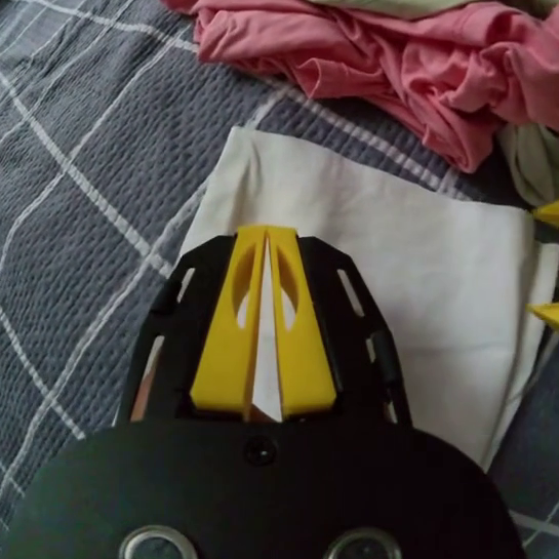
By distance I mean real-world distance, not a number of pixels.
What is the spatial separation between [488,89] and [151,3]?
424 mm

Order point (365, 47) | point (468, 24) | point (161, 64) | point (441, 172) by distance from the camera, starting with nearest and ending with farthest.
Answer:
point (468, 24)
point (365, 47)
point (441, 172)
point (161, 64)

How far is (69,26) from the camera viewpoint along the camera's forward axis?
0.28 meters

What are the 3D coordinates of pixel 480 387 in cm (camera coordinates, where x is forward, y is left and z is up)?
(19.2, -15.7, -9.0)

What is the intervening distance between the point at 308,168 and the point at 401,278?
0.365 ft

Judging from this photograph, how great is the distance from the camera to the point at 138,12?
0.846 feet

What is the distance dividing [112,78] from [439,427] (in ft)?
1.59

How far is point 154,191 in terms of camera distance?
235 millimetres

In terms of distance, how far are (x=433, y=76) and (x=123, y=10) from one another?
444 mm

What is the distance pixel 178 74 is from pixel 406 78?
9.05 inches

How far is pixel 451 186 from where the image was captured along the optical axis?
0.21m

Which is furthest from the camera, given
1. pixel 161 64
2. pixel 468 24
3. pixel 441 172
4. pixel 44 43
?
pixel 44 43

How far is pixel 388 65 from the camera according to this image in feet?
0.57

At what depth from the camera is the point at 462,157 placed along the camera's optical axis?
0.17 meters

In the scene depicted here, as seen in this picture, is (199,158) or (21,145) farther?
(21,145)

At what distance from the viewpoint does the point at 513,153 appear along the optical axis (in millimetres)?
165

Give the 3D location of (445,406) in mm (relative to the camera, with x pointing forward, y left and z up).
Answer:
(194, -127, -102)

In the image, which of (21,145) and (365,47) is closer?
(365,47)

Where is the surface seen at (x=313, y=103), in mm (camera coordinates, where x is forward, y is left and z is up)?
(223, -32, 154)

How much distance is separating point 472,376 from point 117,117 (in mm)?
416

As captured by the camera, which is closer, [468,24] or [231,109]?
[468,24]

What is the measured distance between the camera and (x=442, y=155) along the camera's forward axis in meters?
0.20

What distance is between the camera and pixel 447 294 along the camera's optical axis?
0.20m
